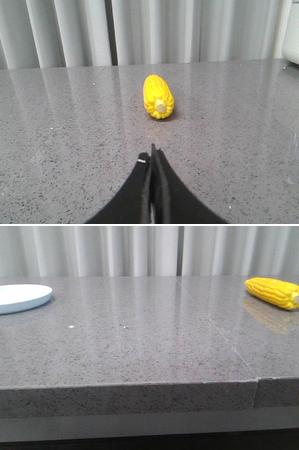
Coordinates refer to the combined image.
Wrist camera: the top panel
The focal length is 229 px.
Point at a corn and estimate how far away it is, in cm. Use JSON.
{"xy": [158, 96], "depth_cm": 36.0}
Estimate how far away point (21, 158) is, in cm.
29.4
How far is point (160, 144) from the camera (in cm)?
30.8
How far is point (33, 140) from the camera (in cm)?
33.5
